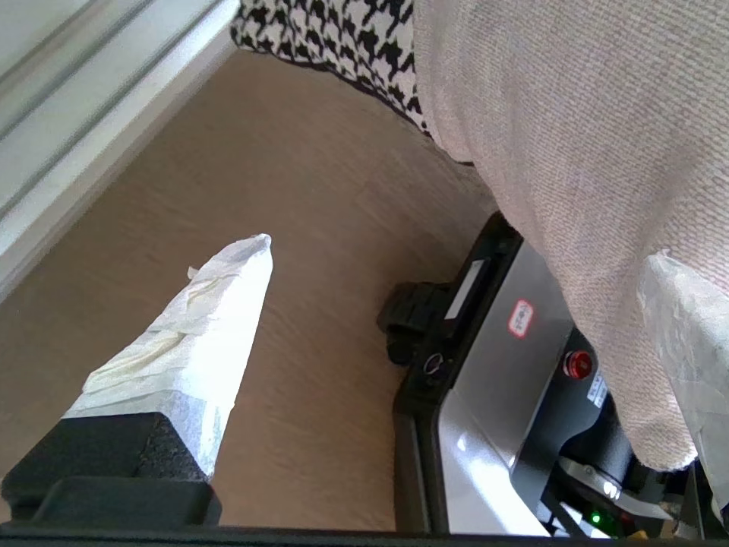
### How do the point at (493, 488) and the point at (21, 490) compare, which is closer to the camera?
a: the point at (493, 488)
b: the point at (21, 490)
b

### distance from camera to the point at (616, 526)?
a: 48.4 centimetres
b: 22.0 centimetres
a

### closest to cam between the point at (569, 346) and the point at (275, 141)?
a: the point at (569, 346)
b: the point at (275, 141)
a

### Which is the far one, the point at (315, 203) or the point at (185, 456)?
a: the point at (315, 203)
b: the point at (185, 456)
a

